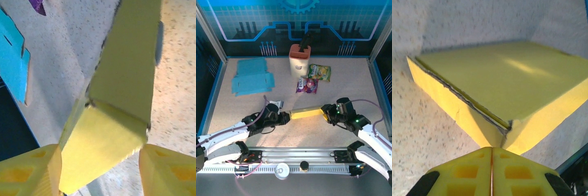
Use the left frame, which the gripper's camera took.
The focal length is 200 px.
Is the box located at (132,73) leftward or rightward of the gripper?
My answer: right.

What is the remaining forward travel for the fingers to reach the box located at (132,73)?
2.5 cm forward.

